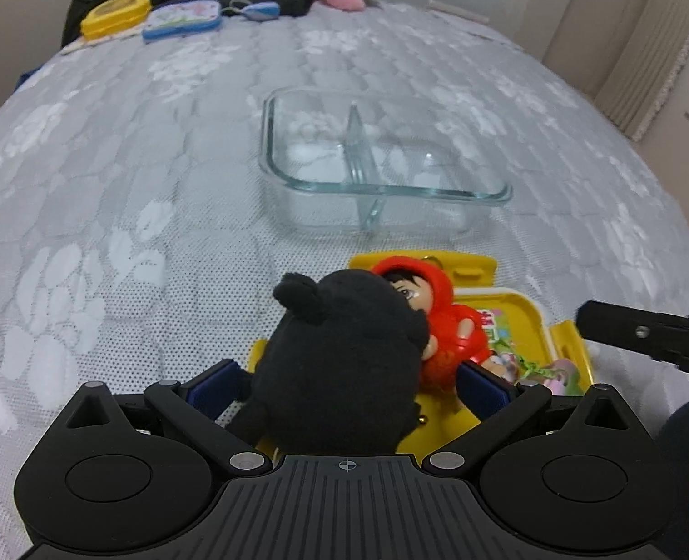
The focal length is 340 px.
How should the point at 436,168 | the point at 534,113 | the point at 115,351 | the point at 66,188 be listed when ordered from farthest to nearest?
1. the point at 534,113
2. the point at 436,168
3. the point at 66,188
4. the point at 115,351

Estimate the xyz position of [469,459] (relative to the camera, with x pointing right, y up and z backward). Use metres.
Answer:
(0.026, -0.038, -0.062)

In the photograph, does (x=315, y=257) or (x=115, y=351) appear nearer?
(x=115, y=351)

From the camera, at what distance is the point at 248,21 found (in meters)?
0.515

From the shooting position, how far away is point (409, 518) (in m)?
0.046

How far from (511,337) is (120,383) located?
25.0 centimetres

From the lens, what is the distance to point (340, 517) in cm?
4.7

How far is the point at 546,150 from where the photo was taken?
410 mm

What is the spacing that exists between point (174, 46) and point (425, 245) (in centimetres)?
52.5

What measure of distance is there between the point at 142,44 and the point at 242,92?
328 millimetres

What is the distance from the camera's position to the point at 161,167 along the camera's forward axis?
254mm

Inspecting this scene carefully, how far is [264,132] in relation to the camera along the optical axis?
0.731 ft

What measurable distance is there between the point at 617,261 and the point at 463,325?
306 millimetres

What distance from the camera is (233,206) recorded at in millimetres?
243

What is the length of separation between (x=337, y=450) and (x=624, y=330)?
13.2 cm

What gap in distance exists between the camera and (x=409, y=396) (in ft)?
0.418

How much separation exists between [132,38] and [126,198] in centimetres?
50.9

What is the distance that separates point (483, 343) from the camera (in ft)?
0.517

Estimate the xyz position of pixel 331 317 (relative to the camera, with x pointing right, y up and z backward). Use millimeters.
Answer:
(-5, -14, -126)

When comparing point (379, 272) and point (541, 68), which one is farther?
point (541, 68)

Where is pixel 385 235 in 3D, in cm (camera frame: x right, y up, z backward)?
(3.1, 3.4, -25.7)

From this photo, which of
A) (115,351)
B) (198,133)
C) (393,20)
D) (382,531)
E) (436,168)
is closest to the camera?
(382,531)
